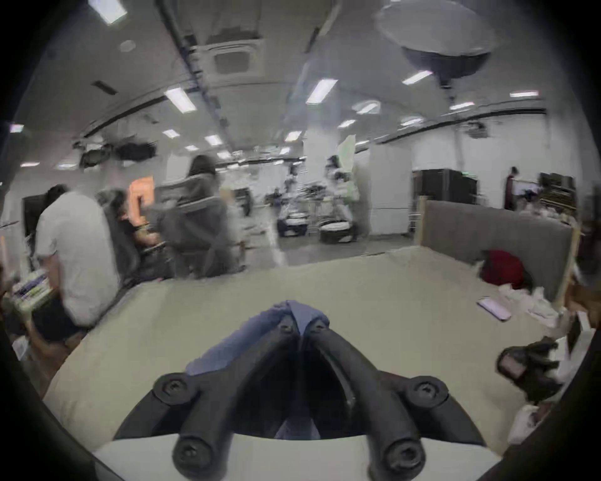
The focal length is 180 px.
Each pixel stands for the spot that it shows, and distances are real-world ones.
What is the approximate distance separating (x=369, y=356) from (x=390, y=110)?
867.5 cm

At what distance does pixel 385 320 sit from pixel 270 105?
23.752ft

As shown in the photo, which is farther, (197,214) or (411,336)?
(197,214)

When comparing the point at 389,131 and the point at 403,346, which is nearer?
the point at 403,346

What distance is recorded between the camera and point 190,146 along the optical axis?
573.9cm

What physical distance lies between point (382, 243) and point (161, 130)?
799.2cm

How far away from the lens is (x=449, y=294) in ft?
1.841

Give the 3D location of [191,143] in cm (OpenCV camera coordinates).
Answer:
(-442.2, -394.7, 563.8)

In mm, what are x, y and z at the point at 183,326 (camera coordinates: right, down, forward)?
(-419, 303, 498)

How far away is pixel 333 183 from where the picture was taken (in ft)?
9.330

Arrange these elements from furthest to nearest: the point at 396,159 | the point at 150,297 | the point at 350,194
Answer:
1. the point at 350,194
2. the point at 396,159
3. the point at 150,297

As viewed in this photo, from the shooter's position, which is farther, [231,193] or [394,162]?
[394,162]

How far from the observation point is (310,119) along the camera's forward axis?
16.984 feet

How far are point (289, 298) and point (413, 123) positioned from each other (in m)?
8.720

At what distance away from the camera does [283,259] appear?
2.500 m

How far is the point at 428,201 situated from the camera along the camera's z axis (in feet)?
3.381

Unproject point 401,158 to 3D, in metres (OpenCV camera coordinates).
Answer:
(1.902, -1.570, 2.819)

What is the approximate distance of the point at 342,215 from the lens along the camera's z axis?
309.3 cm

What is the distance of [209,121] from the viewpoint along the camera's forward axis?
5060mm

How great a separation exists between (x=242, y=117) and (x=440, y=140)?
7624 mm

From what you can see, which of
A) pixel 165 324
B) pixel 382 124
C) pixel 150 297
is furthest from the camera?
pixel 382 124

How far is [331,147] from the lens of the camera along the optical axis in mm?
5422

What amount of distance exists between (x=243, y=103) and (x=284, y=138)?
7.544ft
